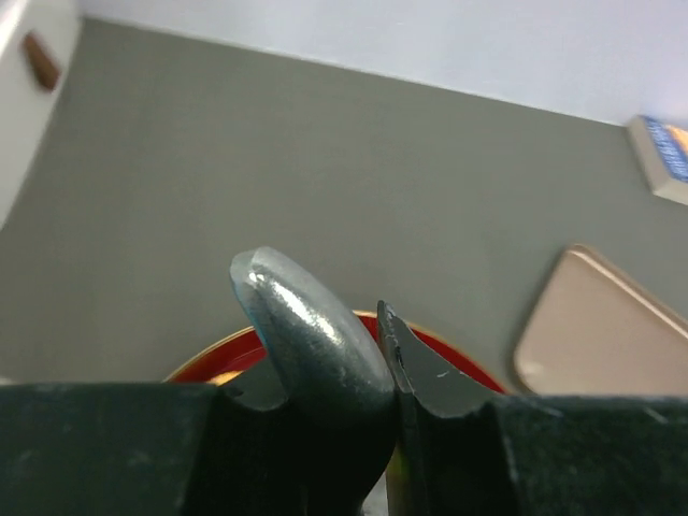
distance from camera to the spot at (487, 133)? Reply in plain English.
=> The depth of the spot at (487, 133) is 49.4 cm.
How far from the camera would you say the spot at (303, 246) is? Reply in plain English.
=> Looking through the camera, the spot at (303, 246) is about 34.1 cm away.
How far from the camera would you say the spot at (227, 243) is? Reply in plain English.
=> The camera is separated from the spot at (227, 243) by 32.4 cm.
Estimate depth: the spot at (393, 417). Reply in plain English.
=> The estimated depth of the spot at (393, 417) from the camera is 7.3 cm.
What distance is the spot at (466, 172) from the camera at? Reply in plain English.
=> In this image, the depth of the spot at (466, 172) is roughly 44.7 cm.
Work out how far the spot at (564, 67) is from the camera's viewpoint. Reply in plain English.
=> The spot at (564, 67) has a depth from the camera of 50.8 cm.
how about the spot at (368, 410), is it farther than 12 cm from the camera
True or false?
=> false
